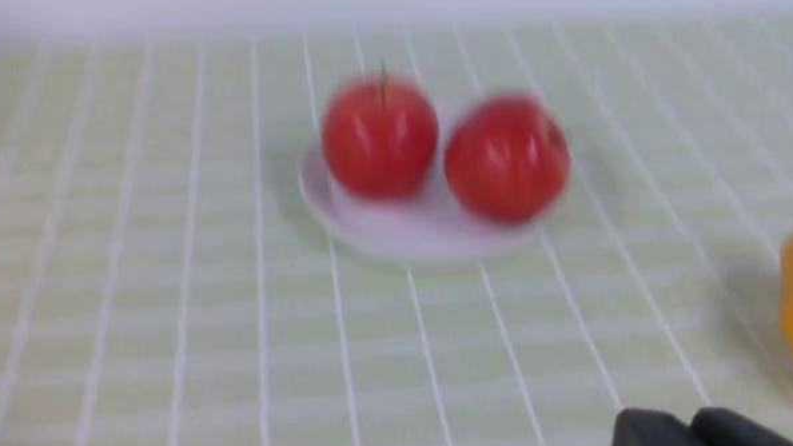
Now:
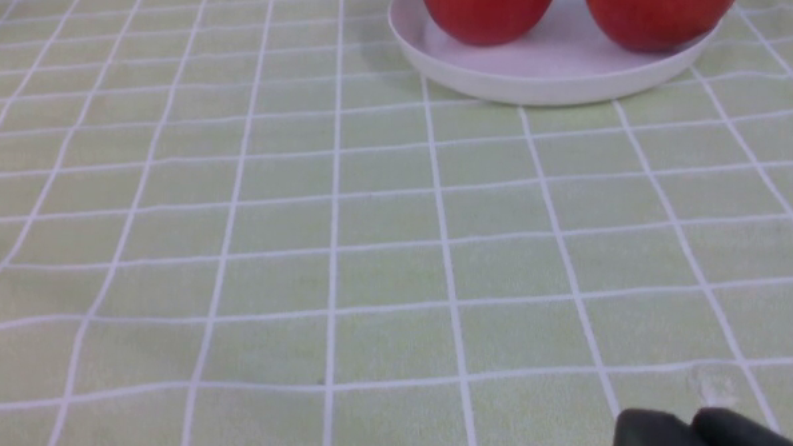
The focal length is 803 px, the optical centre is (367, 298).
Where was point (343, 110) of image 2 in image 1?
[264, 265]
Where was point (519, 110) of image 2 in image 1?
[407, 268]
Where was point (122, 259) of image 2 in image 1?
[89, 426]
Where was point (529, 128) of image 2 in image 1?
[414, 287]
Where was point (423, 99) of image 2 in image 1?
[330, 257]
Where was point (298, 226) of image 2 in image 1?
[233, 386]
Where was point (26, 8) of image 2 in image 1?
out of view
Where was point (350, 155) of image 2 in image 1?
[272, 314]
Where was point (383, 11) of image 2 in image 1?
[294, 160]
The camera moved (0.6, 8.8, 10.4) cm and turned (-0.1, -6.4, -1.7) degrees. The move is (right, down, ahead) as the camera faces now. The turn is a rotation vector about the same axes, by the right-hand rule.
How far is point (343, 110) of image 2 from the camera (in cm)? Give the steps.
Same point in image 1: (264, 265)
Lens distortion: small
Without the rotation = (264, 265) rotated by (0.1, 6.4, 1.7) degrees = (355, 262)
Shift in y = 262 - 110 = 152 px
Pixels from centre = 262 - 298 = -36 px
Depth = (focal length · move down - pixels from centre · move ahead) / shift = (803 · 8.8 - (-36) · 10.4) / 152 = (7066.4 - (-374.4)) / 152 = 7440.8 / 152 = 49.0 cm
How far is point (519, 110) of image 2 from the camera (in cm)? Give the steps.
Same point in image 1: (407, 268)
Lens distortion: small
Without the rotation = (407, 268) rotated by (0.1, 6.4, 1.7) degrees = (499, 269)
Shift in y = 269 - 110 = 159 px
Pixels from centre = 269 - 298 = -29 px
Depth = (focal length · move down - pixels from centre · move ahead) / shift = (803 · 8.8 - (-29) · 10.4) / 159 = (7066.4 - (-301.6)) / 159 = 7368 / 159 = 46.3 cm
